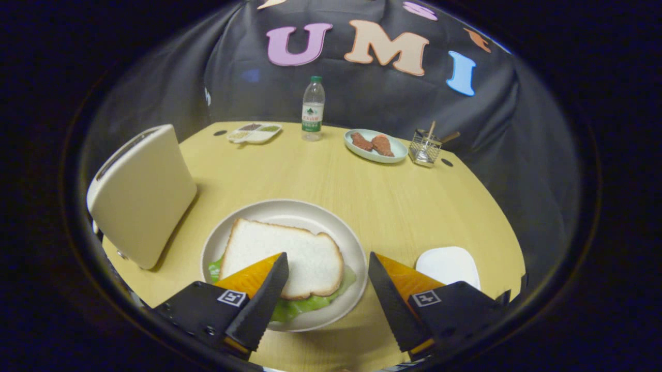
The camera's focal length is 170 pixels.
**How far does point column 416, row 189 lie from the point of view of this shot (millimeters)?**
385 millimeters

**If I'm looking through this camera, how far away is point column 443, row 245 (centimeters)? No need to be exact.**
25 centimeters

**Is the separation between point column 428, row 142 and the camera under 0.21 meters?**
no

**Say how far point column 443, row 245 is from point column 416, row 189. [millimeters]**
181 millimeters

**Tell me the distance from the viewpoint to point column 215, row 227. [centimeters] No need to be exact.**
19 centimeters

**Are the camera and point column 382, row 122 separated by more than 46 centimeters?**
yes

